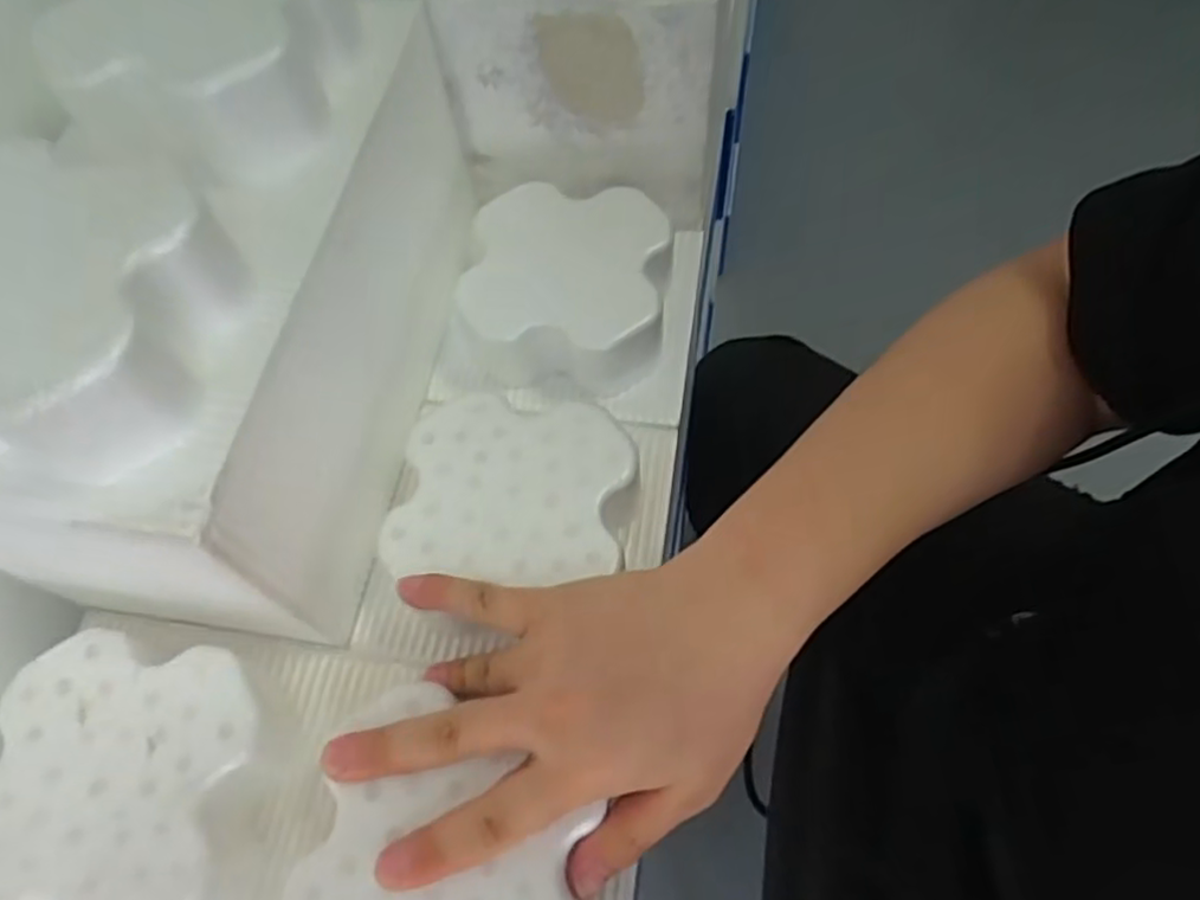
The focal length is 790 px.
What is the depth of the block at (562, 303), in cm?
46.2
